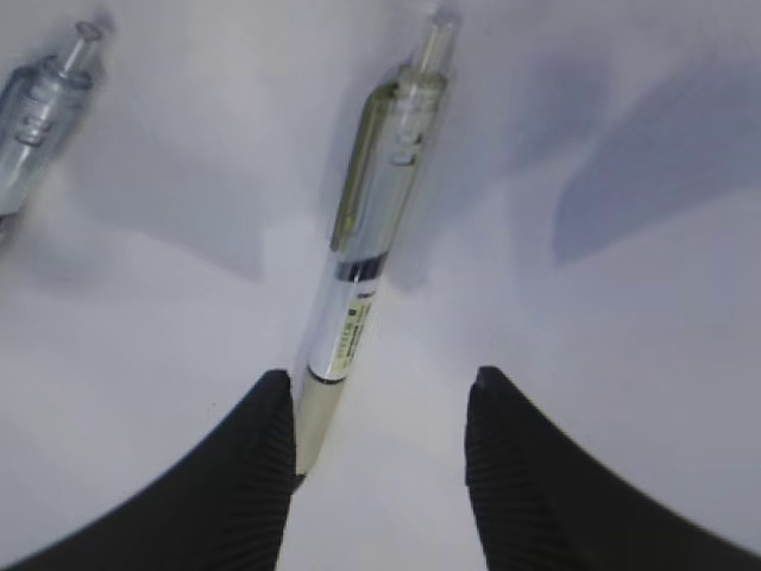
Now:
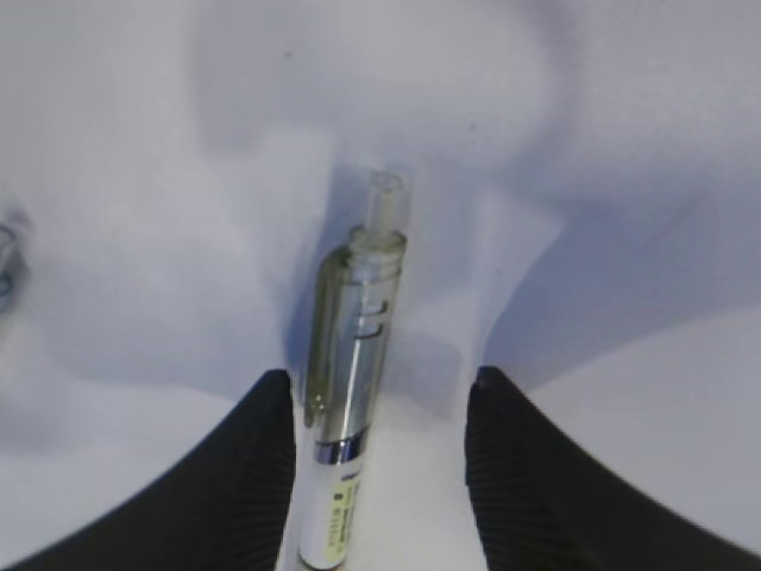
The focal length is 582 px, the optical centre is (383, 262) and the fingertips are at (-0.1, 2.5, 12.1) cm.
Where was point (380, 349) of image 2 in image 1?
[408, 181]
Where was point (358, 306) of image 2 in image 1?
[396, 135]
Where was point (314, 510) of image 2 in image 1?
[328, 325]
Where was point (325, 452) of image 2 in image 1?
[345, 270]
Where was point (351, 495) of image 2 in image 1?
[362, 314]
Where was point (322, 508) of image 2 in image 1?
[336, 322]
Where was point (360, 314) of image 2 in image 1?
[397, 143]
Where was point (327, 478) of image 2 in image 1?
[344, 295]
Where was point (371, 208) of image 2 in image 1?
[421, 45]
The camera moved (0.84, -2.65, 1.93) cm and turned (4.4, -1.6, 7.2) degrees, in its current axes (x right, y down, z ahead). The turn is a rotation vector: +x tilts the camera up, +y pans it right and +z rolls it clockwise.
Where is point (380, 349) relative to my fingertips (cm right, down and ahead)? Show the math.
Match in image 1: (408, 181)
Lens distortion: small
Without the rotation = (408, 181) rotated by (-4.4, 1.6, -7.2) degrees = (417, 222)
Parallax in y = 222 - 349 = -127 px
Pixels from centre = 222 - 262 = -40 px
Depth = (focal length * move down - pixels from centre * move ahead) / parallax = (582 * (-2.65) - (-40) * 1.93) / (-127) = (-1542.3 - (-77.2)) / (-127) = -1465.1 / (-127) = 11.5 cm
Right of the camera = (x - centre x) * depth / focal length = (380 - 383) * 11.5 / 582 = -0.1 cm
Down from the camera = (y - centre y) * depth / focal length = (349 - 262) * 11.5 / 582 = 1.7 cm
From the fingertips = (right, down, depth) - fingertips = (-0.1, 1.7, 11.5) - (-0.1, 2.5, 12.1) = (0.0, -0.8, -0.6) cm
Would the fingertips close on that exact spot? yes
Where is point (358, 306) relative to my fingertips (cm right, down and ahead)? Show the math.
Match in image 1: (396, 135)
Lens distortion: small
Without the rotation = (396, 135) rotated by (-4.4, 1.6, -7.2) degrees = (399, 179)
Parallax in y = 179 - 306 = -127 px
Pixels from centre = 179 - 262 = -83 px
Depth = (focal length * move down - pixels from centre * move ahead) / parallax = (582 * (-2.65) - (-83) * 1.93) / (-127) = (-1542.3 - (-160.19)) / (-127) = -1382.11 / (-127) = 10.9 cm
Right of the camera = (x - centre x) * depth / focal length = (358 - 383) * 10.9 / 582 = -0.5 cm
Down from the camera = (y - centre y) * depth / focal length = (306 - 262) * 10.9 / 582 = 0.8 cm
From the fingertips = (right, down, depth) - fingertips = (-0.5, 0.8, 10.9) - (-0.1, 2.5, 12.1) = (-0.4, -1.7, -1.2) cm
Would the fingertips close on that exact spot? no
